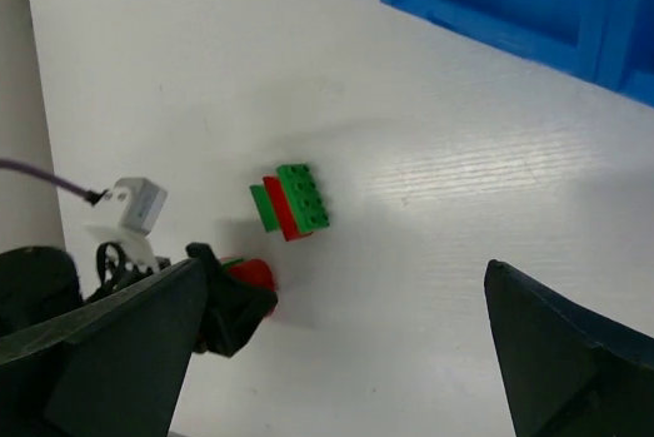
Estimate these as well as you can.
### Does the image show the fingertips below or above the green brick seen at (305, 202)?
below

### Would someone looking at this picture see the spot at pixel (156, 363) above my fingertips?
no

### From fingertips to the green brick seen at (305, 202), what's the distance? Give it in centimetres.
approx. 29.0cm

